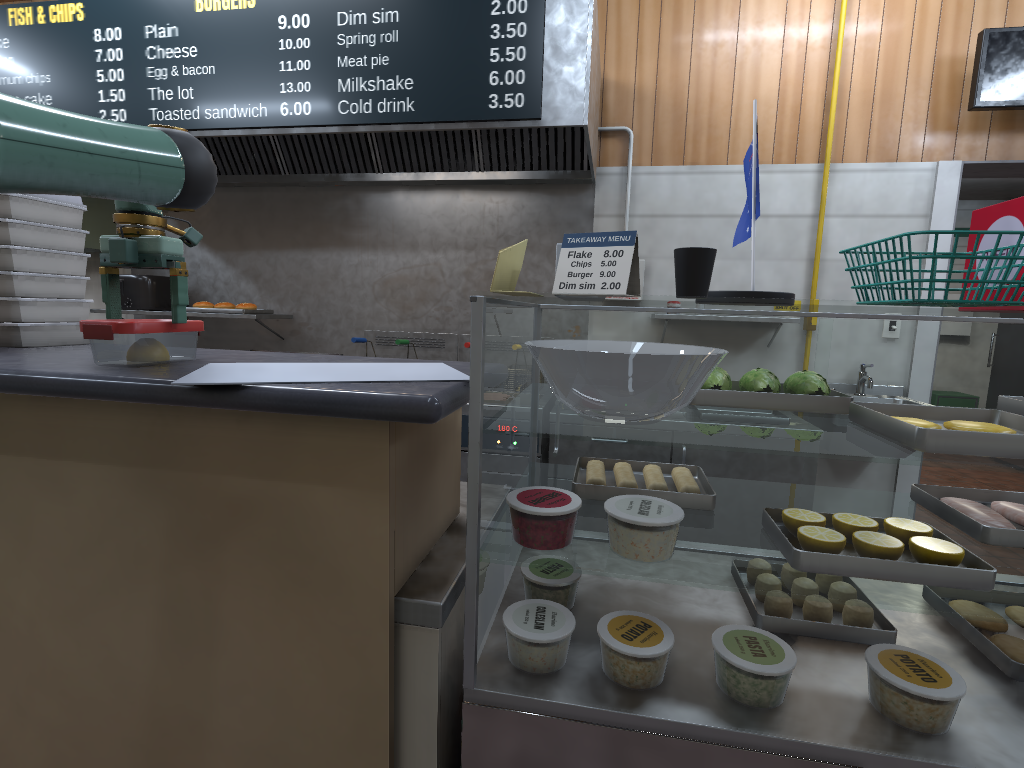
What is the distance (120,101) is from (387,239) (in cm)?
121.7

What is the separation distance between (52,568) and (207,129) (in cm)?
183.8

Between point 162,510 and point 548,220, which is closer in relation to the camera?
point 162,510

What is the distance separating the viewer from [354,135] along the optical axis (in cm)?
266.5

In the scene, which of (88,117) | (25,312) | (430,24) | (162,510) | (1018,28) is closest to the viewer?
(88,117)

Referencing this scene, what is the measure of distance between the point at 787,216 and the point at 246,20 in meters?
2.410

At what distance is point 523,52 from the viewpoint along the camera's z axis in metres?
1.837

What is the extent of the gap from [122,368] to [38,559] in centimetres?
35.8

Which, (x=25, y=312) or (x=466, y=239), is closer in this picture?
(x=25, y=312)

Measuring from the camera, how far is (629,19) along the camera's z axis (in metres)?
2.556

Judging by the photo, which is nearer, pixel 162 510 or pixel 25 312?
pixel 162 510

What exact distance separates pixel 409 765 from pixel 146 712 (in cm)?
43.1

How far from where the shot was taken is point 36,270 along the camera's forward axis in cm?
105.1

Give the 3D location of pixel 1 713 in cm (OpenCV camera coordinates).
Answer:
(-86.3, 55.7, 91.2)

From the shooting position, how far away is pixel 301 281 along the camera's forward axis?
302.8 centimetres

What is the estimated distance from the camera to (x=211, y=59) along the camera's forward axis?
204.5cm

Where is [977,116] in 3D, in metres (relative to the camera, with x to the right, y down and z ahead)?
(2.028, -1.166, 2.352)

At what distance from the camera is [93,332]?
78.2 centimetres

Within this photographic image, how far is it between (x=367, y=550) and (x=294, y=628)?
0.573ft

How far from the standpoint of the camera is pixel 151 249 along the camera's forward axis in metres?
0.818

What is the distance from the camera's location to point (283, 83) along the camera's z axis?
6.579ft

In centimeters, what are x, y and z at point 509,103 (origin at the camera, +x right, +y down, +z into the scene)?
(-0.9, -97.0, 186.6)

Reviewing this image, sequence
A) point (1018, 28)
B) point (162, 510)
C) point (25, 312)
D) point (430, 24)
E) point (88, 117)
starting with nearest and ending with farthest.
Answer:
point (88, 117) → point (162, 510) → point (25, 312) → point (430, 24) → point (1018, 28)
